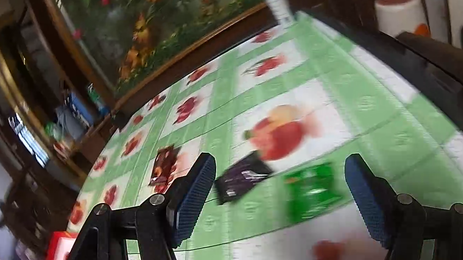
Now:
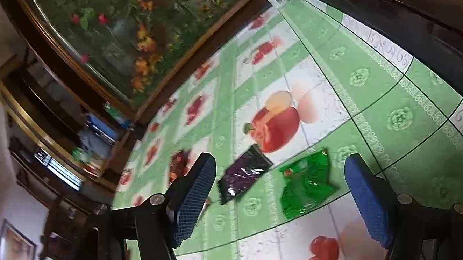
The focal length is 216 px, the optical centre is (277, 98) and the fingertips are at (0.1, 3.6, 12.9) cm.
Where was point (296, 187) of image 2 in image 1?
[298, 194]
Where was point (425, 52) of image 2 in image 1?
[427, 89]
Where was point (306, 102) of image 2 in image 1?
[312, 118]
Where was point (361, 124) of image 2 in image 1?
[364, 144]
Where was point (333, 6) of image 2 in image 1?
[344, 36]
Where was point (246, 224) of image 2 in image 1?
[242, 227]
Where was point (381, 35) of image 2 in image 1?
[388, 69]
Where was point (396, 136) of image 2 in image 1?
[396, 156]
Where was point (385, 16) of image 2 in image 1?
[394, 53]
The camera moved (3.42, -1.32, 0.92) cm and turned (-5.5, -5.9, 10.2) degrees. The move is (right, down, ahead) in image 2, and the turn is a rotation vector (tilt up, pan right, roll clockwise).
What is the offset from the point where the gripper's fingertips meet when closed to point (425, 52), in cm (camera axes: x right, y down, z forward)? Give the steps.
In image 1: (427, 89)
Lens distortion: too large to triangulate
Estimated depth ≈ 14.4 cm
Right of the camera ≈ 12.2 cm
Down from the camera ≈ -3.7 cm
Offset = (right, down, depth) - fingertips = (12.2, -3.7, 14.4) - (0.1, 3.6, 12.9) = (12.1, -7.3, 1.5) cm
Between the fingers? no
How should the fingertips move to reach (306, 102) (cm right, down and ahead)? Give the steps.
In image 1: (312, 118)
Lens distortion: small
Corrected for the turn = (312, 118) rotated by (5.5, 5.9, -10.2) degrees = (336, 89)
Parallax in x = 336 - 306 = 30 px
Pixels from centre = 336 - 277 = 59 px
Depth = (focal length · move right - pixels from centre · move ahead) / parallax = (216 · 3.42 - 59 · 0.92) / 30 = (738.72 - 54.28) / 30 = 684.44 / 30 = 22.8 cm
Right of the camera = (x - centre x) · depth / focal length = (306 - 277) · 22.8 / 216 = 3.1 cm
Down from the camera = (y - centre y) · depth / focal length = (102 - 98) · 22.8 / 216 = 0.4 cm
Offset = (right, down, depth) - fingertips = (3.1, 0.4, 22.8) - (0.1, 3.6, 12.9) = (3.0, -3.2, 9.9) cm
Between the fingers? no
